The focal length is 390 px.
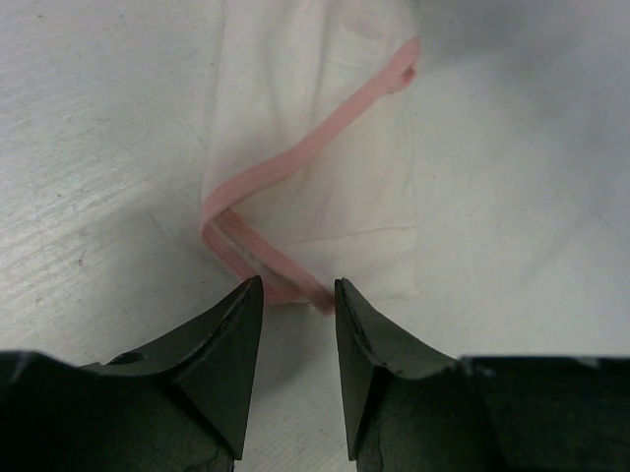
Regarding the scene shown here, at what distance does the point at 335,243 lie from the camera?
0.573 ft

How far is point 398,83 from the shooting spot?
187 mm

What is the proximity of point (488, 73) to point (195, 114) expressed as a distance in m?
0.162

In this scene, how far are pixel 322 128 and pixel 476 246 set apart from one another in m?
0.107

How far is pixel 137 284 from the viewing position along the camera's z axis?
14.2 centimetres

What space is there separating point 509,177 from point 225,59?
0.165 m

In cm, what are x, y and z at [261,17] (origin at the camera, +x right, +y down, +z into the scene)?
(-2.1, -9.3, 16.0)

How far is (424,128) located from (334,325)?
108 mm

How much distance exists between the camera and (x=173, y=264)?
14.7cm

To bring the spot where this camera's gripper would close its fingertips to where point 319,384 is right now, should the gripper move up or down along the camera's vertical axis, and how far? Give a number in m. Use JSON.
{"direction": "down", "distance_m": 0.047}

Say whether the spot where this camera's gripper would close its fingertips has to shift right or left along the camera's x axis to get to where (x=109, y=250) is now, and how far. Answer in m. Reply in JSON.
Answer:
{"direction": "left", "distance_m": 0.068}

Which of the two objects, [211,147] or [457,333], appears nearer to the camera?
[211,147]

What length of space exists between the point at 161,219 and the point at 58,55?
0.065m

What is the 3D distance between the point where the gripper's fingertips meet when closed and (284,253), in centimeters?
2.0

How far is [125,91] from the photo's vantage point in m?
0.139

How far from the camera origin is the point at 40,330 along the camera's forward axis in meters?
0.130

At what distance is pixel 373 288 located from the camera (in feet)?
0.601

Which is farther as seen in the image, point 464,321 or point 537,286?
point 537,286

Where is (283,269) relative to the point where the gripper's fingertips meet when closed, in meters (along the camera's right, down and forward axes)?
(-0.007, -0.005, 0.011)

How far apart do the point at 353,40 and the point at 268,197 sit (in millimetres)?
85

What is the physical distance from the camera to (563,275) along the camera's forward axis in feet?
0.787

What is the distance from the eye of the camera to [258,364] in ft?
0.528

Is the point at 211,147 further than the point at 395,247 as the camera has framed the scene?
No

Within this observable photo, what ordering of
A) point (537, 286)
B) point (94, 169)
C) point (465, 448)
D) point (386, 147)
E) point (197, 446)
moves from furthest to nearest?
point (537, 286) > point (386, 147) > point (94, 169) > point (197, 446) > point (465, 448)

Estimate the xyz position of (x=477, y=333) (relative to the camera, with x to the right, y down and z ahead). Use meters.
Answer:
(0.090, 0.051, 0.210)

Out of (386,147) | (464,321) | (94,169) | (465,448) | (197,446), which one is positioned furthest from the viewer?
(464,321)

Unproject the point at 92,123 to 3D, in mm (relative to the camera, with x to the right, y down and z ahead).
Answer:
(-78, -41, 135)
